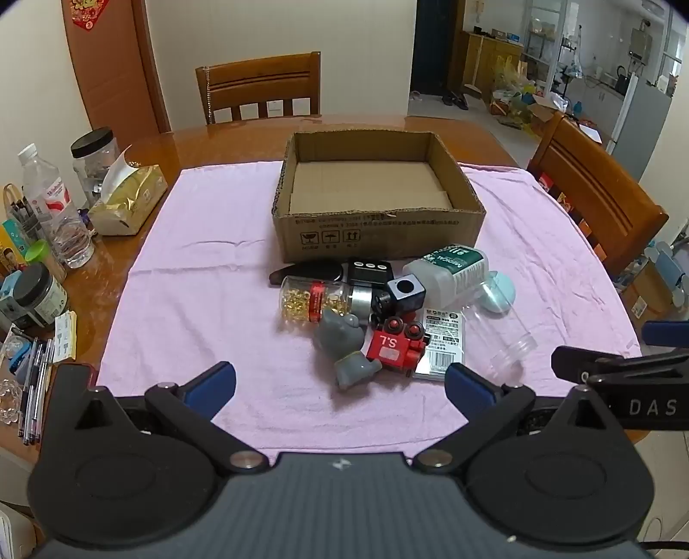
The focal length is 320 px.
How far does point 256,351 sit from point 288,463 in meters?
0.276

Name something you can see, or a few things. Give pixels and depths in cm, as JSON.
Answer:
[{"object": "empty cardboard box", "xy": [379, 227], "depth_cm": 35.7}]

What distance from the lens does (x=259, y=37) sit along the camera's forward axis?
5.051 feet

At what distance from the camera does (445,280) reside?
0.313 metres

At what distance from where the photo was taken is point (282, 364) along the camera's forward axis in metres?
0.312

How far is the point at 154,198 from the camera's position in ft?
1.557

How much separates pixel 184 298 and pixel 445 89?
4.071 metres

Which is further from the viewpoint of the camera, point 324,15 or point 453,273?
point 324,15

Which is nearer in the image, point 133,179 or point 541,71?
point 133,179

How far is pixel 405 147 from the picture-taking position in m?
0.524

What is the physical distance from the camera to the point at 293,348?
1.064 feet

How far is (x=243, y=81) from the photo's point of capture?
0.806 m

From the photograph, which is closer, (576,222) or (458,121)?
(576,222)

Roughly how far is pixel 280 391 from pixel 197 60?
7.524ft

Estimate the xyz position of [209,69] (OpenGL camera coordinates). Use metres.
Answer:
(-0.400, 0.669, -0.744)

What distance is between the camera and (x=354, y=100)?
1.973m

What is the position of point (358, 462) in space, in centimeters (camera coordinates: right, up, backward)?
(0.4, -3.5, -5.8)

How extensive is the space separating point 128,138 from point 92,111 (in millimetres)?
416
